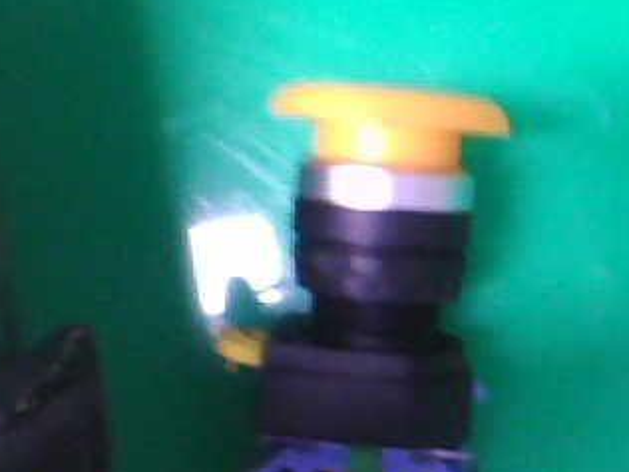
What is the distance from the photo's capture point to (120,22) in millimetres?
180

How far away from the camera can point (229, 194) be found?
0.179 metres

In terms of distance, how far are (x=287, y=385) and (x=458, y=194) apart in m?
0.039

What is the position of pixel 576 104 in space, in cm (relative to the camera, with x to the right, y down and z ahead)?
(4.8, -2.4, 17.6)

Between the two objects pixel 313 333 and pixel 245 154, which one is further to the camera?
pixel 245 154

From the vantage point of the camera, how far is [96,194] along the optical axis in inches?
7.10

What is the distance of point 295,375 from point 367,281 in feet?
0.059

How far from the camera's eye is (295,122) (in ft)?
0.583

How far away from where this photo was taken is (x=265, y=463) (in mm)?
154

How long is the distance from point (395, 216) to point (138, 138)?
56 mm

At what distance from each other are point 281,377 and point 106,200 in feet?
0.166

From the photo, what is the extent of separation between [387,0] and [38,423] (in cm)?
10.7

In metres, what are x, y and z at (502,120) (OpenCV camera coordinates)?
(0.029, -0.018, 0.150)

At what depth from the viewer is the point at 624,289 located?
0.579ft

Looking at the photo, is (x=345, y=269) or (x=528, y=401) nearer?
(x=345, y=269)

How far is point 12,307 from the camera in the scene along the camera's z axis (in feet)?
0.417

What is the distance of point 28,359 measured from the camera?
108 mm

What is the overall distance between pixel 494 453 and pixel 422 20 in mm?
79

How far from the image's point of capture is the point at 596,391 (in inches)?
6.98

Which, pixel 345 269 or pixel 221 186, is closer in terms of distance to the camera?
pixel 345 269

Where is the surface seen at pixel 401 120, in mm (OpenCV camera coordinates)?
(13, -17, 145)
